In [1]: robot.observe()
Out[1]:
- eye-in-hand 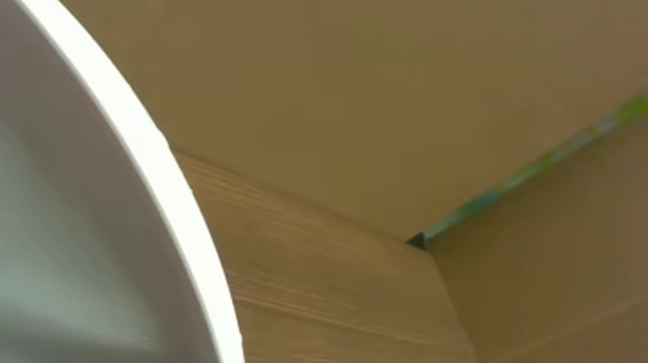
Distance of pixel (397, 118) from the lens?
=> 0.634 meters
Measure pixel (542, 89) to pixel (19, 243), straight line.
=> 0.629 meters
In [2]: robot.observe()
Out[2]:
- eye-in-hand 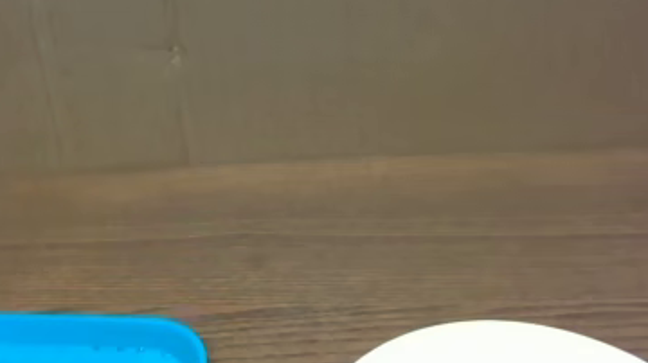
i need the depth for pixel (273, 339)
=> 0.379 meters
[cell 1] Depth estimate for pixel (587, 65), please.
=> 0.640 meters
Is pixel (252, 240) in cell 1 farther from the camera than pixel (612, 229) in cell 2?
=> yep
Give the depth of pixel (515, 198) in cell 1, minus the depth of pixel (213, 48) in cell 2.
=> 0.225 meters
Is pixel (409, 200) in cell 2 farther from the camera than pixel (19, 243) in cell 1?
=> yep
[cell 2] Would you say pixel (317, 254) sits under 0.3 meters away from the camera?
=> nope
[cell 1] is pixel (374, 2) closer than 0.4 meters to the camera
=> nope
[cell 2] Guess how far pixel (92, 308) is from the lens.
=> 0.412 meters
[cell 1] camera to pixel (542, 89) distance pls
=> 0.653 meters
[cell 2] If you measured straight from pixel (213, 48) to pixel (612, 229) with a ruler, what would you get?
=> 0.392 meters
